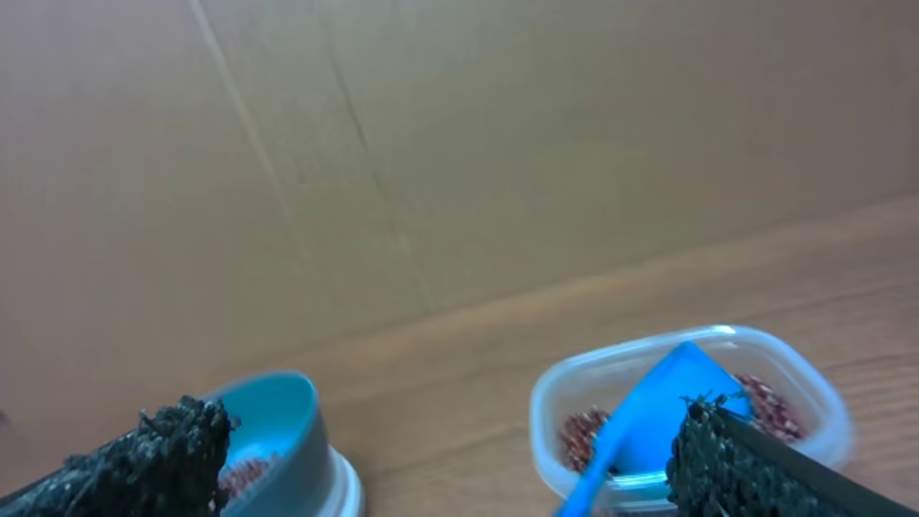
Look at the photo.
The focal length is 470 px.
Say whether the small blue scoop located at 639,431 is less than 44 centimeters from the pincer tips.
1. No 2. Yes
2. Yes
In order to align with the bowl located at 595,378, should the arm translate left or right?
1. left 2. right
2. right
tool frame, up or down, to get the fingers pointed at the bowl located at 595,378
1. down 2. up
1. down
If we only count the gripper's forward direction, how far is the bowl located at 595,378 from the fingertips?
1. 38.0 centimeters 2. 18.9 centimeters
2. 18.9 centimeters
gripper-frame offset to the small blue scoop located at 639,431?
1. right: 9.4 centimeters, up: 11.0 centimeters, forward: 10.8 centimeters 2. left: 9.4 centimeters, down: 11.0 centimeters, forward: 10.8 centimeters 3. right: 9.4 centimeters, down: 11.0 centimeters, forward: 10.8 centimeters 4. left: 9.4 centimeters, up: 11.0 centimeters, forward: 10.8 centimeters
3. right: 9.4 centimeters, down: 11.0 centimeters, forward: 10.8 centimeters
